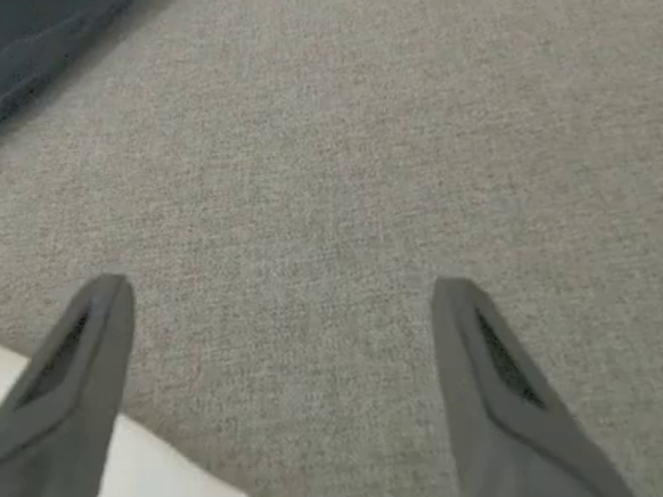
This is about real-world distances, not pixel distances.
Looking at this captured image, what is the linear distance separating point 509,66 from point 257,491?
14.6 centimetres

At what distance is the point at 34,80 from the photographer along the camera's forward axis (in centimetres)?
26.2

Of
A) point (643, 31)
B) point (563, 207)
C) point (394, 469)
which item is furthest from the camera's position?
point (643, 31)

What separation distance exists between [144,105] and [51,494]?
0.19 m

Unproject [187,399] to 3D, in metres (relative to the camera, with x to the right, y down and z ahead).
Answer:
(-0.031, 0.032, 0.166)

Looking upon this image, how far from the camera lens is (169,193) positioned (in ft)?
0.70

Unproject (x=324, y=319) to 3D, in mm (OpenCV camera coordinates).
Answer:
(-2, 16, 175)

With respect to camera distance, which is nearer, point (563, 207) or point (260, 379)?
point (260, 379)

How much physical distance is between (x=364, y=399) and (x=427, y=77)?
113 mm

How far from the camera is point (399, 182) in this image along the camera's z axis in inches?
8.00

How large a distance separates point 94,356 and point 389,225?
113 mm

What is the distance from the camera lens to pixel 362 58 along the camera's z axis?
0.25 metres

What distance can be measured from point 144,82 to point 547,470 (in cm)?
21.6

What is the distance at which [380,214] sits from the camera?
7.73 inches

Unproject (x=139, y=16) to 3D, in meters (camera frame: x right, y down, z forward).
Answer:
(-0.077, -0.092, 0.306)

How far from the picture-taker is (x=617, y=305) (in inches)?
6.62

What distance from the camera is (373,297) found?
17.8 cm

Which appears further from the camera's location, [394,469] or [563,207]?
[563,207]

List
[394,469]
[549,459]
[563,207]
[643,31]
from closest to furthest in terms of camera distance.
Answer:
1. [549,459]
2. [394,469]
3. [563,207]
4. [643,31]

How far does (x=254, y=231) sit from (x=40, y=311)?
0.06 m

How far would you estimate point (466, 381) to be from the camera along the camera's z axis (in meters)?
0.09

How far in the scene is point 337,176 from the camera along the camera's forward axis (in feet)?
0.68
